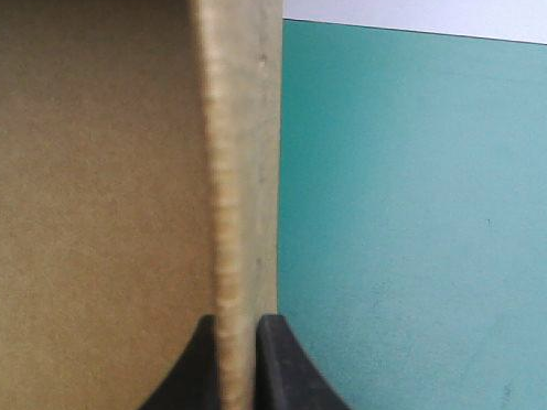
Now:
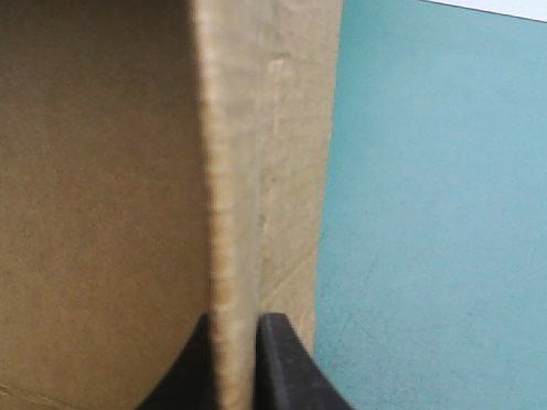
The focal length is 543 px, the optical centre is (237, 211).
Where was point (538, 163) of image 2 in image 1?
[441, 161]
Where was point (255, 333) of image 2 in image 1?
on the gripper
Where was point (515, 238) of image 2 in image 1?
[416, 227]
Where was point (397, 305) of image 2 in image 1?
[313, 288]
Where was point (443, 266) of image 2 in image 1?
[354, 253]
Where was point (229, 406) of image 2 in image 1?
moved
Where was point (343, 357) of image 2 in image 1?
hidden
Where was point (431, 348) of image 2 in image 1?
[339, 323]
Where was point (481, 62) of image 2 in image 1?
[398, 78]
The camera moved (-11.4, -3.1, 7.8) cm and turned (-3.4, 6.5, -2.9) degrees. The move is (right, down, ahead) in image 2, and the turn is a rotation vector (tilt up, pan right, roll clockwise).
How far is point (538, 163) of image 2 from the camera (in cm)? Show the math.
Match in image 1: (441, 161)
Lens distortion: small
Corrected for the turn = (441, 161) rotated by (3.4, -6.5, 2.9) degrees = (377, 139)
Shift in x = 377 - 538 = -161 px
Pixels from centre = 377 - 237 = 140 px
Depth = (focal length * move right - pixels from centre * move ahead) / shift = (543 * (-11.4) - 140 * 7.8) / (-161) = (-6190.2 - 1092) / (-161) = -7282.2 / (-161) = 45.2 cm
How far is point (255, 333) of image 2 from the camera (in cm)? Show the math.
Match in image 1: it moves with the camera, so can't triangulate
Depth ~ 10.6 cm
